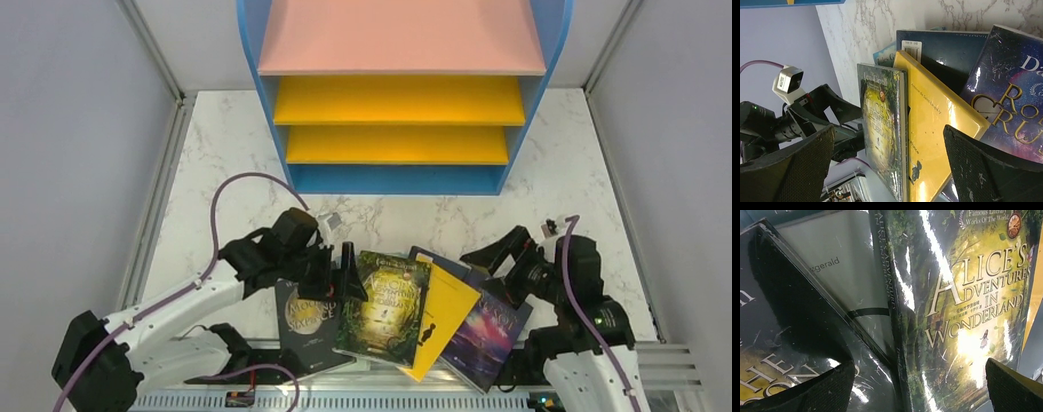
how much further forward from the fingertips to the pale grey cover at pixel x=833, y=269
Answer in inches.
The axial distance from the jaws to the pale grey cover at pixel x=833, y=269 is 1.3 inches.

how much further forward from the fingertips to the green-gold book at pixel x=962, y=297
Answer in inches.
The axial distance from the jaws to the green-gold book at pixel x=962, y=297 is 1.5 inches.

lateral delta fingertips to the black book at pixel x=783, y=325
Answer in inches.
The sideways correction needed to align the end effector with the black book at pixel x=783, y=325 is 2.9 inches to the left.

